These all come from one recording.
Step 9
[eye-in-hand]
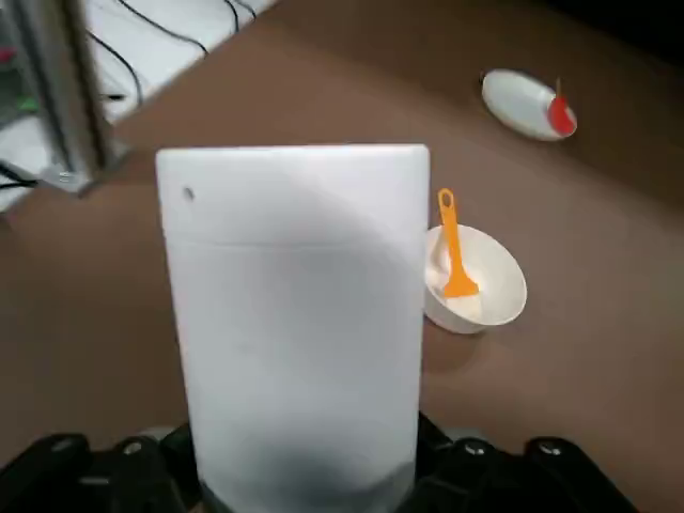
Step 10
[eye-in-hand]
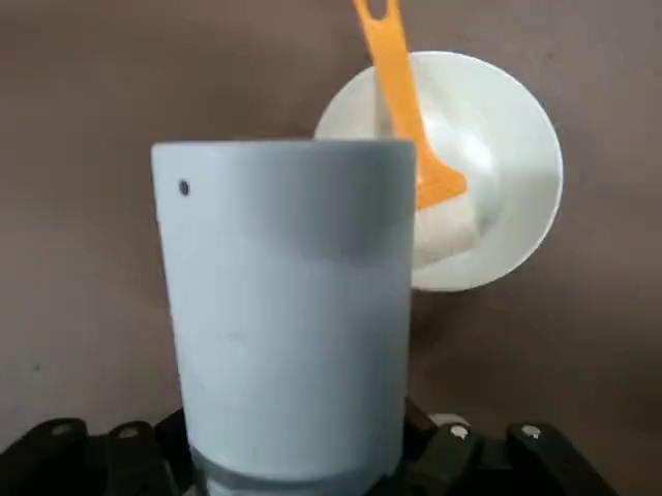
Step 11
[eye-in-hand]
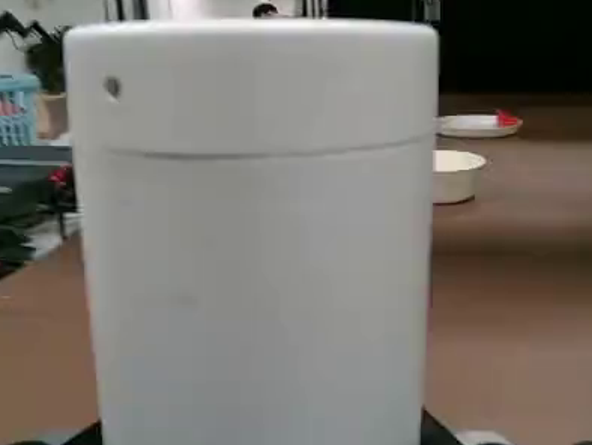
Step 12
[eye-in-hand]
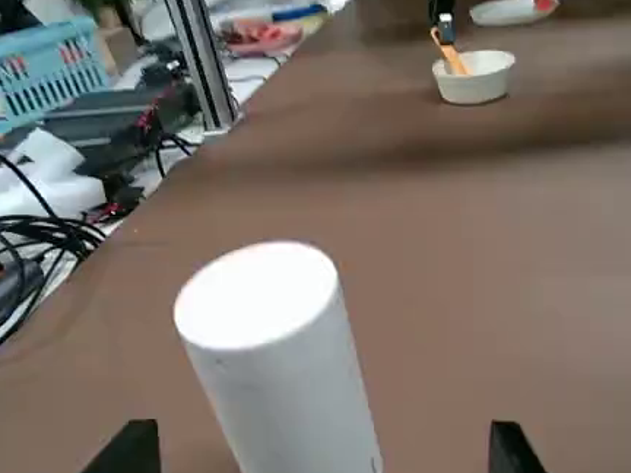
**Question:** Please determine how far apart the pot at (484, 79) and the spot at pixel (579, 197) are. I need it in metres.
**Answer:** 0.296 metres

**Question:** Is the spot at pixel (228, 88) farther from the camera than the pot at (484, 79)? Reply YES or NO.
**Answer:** YES

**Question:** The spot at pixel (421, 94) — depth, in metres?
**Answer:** 0.875 metres

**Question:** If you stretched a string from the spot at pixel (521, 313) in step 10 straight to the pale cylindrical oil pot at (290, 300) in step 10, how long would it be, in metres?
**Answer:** 0.191 metres

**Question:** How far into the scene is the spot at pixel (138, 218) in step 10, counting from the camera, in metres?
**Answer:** 0.235 metres

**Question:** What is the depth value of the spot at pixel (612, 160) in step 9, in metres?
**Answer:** 0.728 metres

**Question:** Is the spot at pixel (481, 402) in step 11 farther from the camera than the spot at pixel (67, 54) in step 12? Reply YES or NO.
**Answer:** NO

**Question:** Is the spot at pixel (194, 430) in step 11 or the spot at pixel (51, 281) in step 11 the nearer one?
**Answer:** The spot at pixel (194, 430) in step 11

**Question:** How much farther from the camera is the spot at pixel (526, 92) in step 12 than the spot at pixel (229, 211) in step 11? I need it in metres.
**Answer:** 0.724 metres

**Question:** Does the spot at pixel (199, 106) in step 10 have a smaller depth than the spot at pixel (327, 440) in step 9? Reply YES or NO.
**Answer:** NO

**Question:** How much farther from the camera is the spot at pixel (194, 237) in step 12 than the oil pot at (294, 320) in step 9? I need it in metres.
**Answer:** 0.560 metres

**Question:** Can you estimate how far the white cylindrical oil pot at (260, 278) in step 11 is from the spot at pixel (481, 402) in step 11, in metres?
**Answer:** 0.317 metres

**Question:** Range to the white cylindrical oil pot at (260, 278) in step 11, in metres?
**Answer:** 0.075 metres

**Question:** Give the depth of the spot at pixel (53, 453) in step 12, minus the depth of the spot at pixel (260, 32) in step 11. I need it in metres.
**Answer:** 0.337 metres

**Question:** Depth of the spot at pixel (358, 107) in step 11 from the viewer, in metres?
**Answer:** 0.073 metres

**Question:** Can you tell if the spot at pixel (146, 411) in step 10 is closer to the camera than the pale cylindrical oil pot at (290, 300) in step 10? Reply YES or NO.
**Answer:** NO

